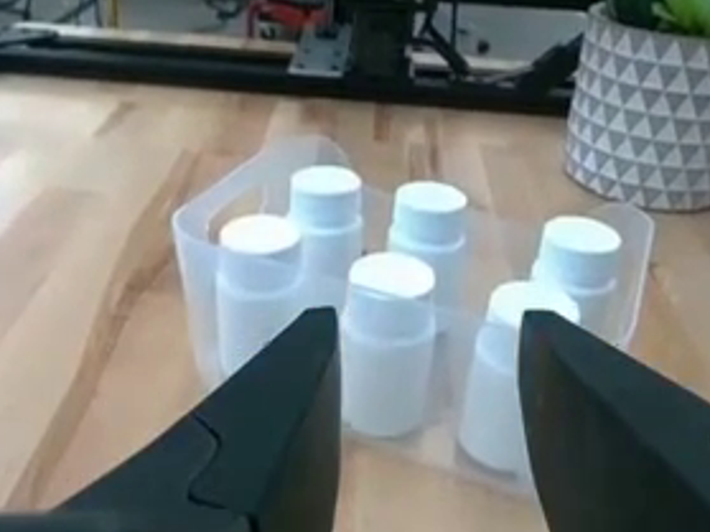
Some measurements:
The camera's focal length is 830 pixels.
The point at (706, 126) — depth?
Approx. 22.7 inches
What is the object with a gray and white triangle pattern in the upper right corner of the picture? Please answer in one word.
Planter
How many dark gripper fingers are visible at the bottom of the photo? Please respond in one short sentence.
Two dark gripper fingers are visible.
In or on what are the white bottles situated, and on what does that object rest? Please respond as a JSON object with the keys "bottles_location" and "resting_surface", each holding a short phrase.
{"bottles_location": "in a translucent plastic bin", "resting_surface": "on a wooden tabletop"}
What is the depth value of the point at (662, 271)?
Approx. 21.1 inches
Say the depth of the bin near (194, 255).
Approx. 14.1 inches
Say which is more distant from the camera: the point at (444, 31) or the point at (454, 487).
The point at (444, 31)
